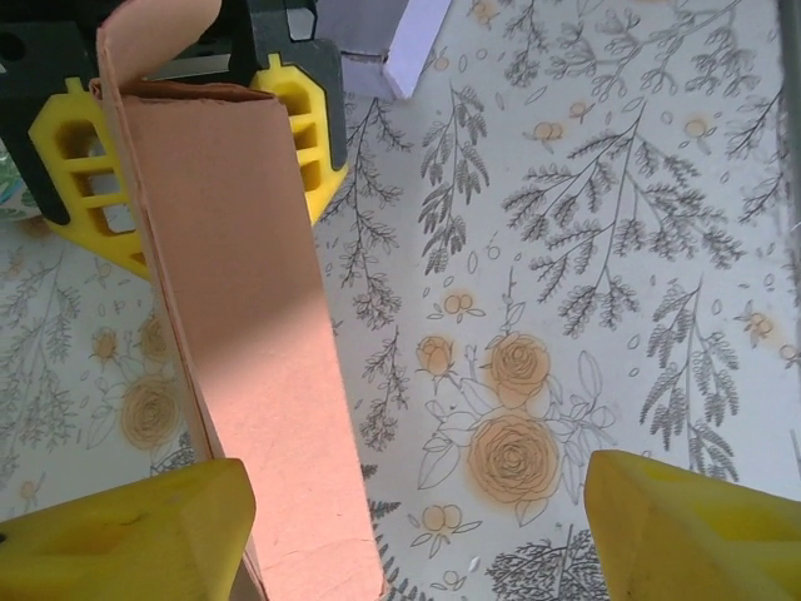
### How far above or below the gripper's pointing line is the box located at column 238, row 327 in the wrist camera image in mm?
Up by 13 mm

### Could you work out how far sideways the hand has to go to line up with the box located at column 238, row 327 in mm?
Left by 44 mm

### What's the remaining forward stroke to the box located at column 238, row 327 in mm?
37 mm

